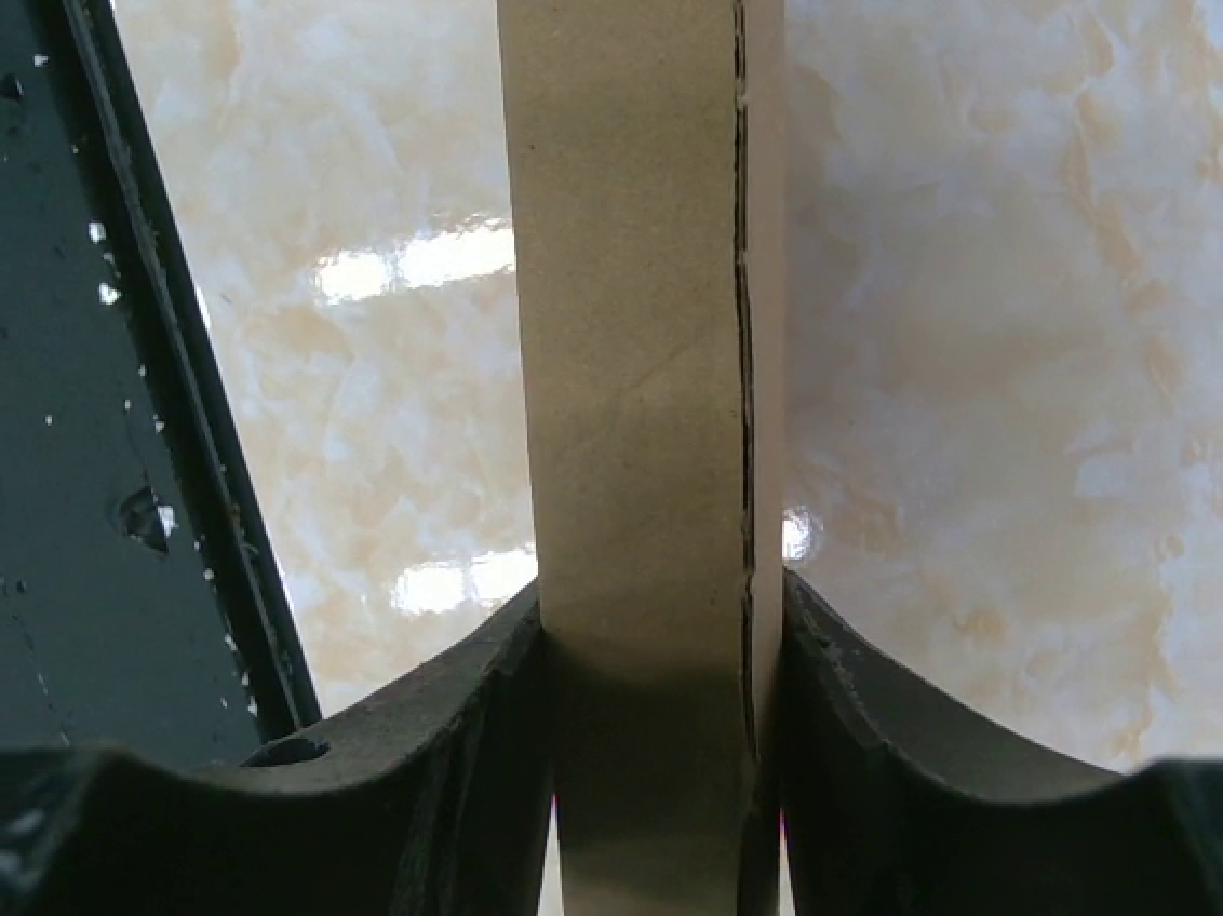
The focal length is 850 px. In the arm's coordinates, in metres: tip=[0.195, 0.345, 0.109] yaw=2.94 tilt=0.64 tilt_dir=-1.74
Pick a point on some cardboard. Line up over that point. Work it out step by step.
Cardboard: pixel (640, 48)
Spot straight below the gripper: (670, 582)
Offset right in the image ≈ -0.002 m
Offset up in the image ≈ 0.077 m
Image right, in the arm's axes = (cos(yaw), sin(yaw)) = (cos(2.94), sin(2.94)) = (-0.980, 0.200)
Image up, in the arm's axes = (-sin(yaw), cos(yaw)) = (-0.200, -0.980)
Move = offset right * image right + offset up * image up = -0.002 * (-0.980, 0.200) + 0.077 * (-0.200, -0.980) = (-0.013, -0.076) m
Target = tip + move = (0.195, 0.345) + (-0.013, -0.076) = (0.182, 0.269) m
Length of the move = sqrt((-0.013)^2 + (-0.076)^2) = 0.077 m
Lined up before moving (within 0.02 m)? 0.077 >= 0.02, so no
